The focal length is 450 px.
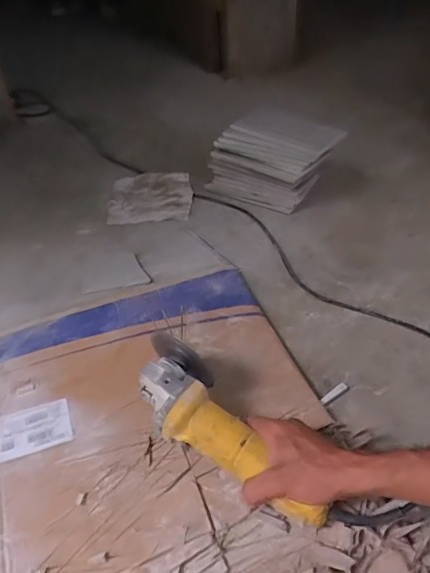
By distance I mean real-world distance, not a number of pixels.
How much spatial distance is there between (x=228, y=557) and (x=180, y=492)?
8.5 centimetres

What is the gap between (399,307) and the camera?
0.743m

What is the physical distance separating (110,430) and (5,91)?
1002 millimetres

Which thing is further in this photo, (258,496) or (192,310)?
(192,310)

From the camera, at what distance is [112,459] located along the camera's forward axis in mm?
555

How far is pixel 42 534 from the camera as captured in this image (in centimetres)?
49.3

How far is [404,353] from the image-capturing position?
0.675 m

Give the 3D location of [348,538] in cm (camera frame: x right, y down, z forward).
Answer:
(14.2, 26.7, 47.8)

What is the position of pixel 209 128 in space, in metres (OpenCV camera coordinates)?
(-0.014, -0.430, 1.228)

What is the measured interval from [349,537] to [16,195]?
0.912 m

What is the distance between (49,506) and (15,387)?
0.600ft

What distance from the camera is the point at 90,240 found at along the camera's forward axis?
34.81 inches

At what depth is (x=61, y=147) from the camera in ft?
3.971

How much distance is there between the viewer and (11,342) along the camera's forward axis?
68.0cm

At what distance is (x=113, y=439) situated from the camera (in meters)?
0.575

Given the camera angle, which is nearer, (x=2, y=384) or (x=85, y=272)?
(x=2, y=384)

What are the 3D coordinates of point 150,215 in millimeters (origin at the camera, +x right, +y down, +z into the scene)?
(-134, -146, 932)

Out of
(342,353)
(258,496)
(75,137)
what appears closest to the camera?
(258,496)

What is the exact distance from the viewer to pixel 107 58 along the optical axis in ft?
4.418

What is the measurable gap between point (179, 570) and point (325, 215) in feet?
2.207

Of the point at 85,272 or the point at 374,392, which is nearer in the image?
the point at 374,392

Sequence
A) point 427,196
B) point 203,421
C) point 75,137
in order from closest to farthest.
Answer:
point 203,421 < point 427,196 < point 75,137

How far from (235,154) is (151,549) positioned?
2.322 feet
